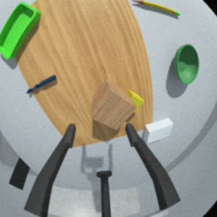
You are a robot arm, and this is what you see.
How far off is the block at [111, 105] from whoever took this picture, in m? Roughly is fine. The depth is 0.14 m.
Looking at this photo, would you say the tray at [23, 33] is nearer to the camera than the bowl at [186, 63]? Yes.
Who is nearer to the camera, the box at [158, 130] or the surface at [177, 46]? It looks like the surface at [177, 46] is nearer.
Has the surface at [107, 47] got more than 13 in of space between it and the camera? No.
